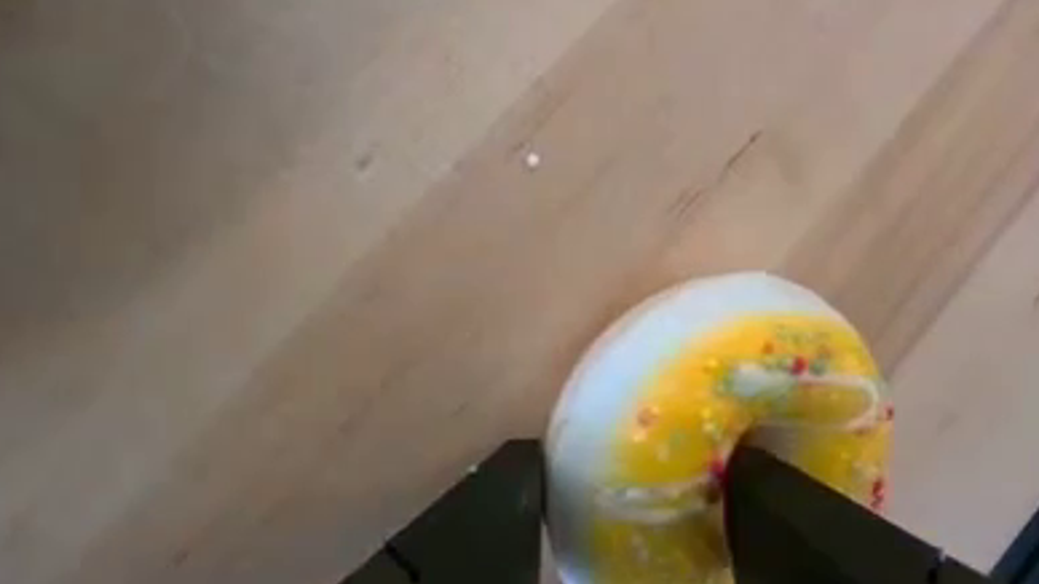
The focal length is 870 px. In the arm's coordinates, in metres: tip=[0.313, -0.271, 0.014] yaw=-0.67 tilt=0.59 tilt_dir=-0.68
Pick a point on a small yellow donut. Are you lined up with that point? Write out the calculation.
Small yellow donut: pixel (729, 456)
Spot straight below the gripper: (639, 479)
Gap right in the picture ≈ 0.004 m
Gap up in the picture ≈ 0.007 m
Picture right, in the arm's axes = (cos(yaw), sin(yaw)) = (cos(-0.67), sin(-0.67)) = (0.784, -0.621)
Picture up, in the arm's axes = (-sin(yaw), cos(yaw)) = (0.621, 0.784)
Move = gap right * picture right + gap up * picture up = 0.004 * (0.784, -0.621) + 0.007 * (0.621, 0.784) = (0.007, 0.003) m
Target = tip + move = (0.313, -0.271) + (0.007, 0.003) = (0.320, -0.268) m
Length of the move = sqrt(0.007^2 + 0.003^2) = 0.008 m
Lined up (within 0.02 m)? 0.008 < 0.02, so yes
